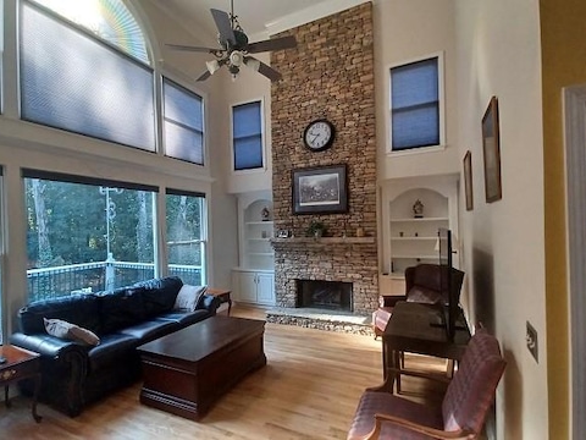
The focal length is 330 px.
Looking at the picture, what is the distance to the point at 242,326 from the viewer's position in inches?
141

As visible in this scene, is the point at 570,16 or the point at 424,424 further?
the point at 424,424

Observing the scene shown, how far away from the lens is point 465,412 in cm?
170

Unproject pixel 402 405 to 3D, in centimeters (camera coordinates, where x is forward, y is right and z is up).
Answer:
(215, 69, -119)

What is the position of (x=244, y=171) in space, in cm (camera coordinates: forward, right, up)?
(666, -102, 99)

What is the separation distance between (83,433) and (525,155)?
3469mm

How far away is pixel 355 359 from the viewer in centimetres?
399

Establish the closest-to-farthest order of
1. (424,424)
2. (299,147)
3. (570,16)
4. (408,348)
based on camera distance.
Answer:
(570,16), (424,424), (408,348), (299,147)

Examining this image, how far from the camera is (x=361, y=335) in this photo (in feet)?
16.2

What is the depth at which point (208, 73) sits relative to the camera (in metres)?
3.84

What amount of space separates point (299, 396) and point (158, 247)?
10.6 ft

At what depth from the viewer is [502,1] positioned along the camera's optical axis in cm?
183

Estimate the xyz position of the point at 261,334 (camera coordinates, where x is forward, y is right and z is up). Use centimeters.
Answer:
(370, -37, -130)

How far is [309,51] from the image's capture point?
594 centimetres

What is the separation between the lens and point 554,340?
1179 millimetres

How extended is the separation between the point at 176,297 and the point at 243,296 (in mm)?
2422

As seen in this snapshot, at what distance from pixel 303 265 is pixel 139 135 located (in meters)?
3.50

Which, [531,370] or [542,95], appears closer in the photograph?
[542,95]

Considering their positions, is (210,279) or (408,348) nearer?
(408,348)

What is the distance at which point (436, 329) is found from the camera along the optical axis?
2704 mm

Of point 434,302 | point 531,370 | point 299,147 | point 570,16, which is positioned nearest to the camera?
point 570,16

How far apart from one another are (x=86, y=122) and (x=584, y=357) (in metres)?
4.87

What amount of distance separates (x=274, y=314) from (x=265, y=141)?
10.9 feet
